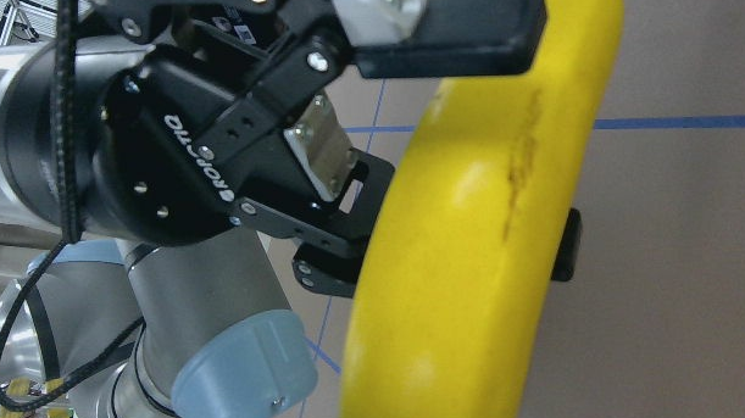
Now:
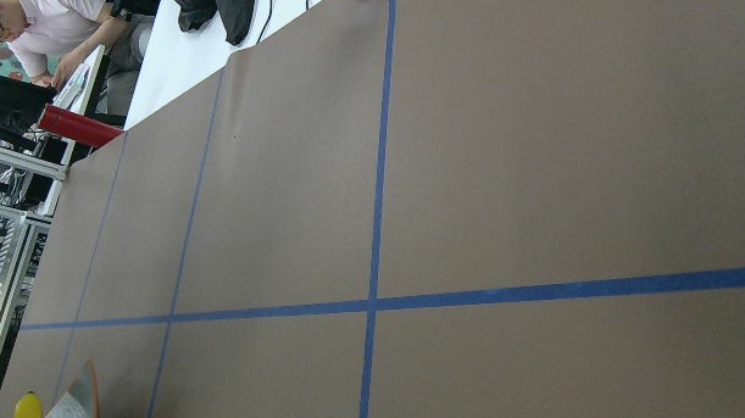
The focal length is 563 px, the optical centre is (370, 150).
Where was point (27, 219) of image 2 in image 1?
hidden
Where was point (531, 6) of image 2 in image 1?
out of view
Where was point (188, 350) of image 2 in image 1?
hidden
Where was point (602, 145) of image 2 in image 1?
out of view
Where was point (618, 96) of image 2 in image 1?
out of view
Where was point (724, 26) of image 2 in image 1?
out of view
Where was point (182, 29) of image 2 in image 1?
out of view
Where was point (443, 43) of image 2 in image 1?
out of view
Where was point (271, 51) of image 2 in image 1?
out of view
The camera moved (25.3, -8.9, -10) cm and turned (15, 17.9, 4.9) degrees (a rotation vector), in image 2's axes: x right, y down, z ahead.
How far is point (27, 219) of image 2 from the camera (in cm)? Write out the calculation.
Match in image 1: hidden, so can't triangulate
Depth by eye ≈ 190.6 cm
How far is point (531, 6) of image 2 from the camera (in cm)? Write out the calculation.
Match in image 1: out of view, so can't triangulate
Depth by eye ≈ 47.0 cm
